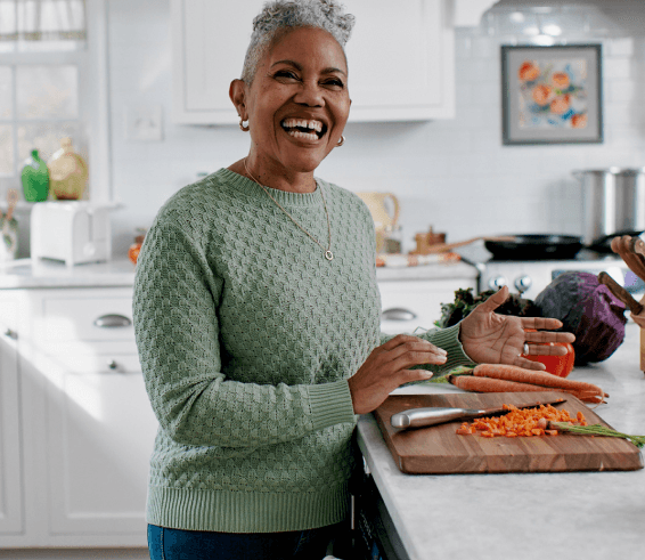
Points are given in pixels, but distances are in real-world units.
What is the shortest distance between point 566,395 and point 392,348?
32cm

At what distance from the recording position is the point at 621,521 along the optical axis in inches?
32.5

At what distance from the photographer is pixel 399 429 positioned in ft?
3.62

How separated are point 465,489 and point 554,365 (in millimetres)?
551

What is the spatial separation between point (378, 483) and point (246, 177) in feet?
1.87

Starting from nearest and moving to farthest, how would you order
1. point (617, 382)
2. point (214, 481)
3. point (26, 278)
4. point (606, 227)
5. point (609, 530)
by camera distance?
1. point (609, 530)
2. point (214, 481)
3. point (617, 382)
4. point (26, 278)
5. point (606, 227)

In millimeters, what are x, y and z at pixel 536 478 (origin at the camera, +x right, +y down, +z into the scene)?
(254, 235, 959)

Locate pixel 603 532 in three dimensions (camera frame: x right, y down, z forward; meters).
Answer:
(0.28, 0.25, 0.80)

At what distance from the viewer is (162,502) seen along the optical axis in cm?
126

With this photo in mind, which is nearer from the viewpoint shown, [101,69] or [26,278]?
[26,278]

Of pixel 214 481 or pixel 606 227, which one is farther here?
pixel 606 227

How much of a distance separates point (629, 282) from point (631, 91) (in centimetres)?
117

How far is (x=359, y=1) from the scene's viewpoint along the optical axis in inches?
129

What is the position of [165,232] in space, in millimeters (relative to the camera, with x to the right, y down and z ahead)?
(-229, -70, 1178)

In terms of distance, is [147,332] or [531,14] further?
[531,14]

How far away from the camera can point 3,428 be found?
2930 mm

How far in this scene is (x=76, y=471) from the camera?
2.95 meters

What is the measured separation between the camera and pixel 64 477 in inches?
116

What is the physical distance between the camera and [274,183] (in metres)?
1.34

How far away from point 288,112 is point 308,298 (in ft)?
0.96

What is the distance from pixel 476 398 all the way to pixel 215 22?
245cm

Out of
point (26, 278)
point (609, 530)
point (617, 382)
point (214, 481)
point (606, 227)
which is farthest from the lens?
point (606, 227)

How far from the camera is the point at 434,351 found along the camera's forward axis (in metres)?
1.11
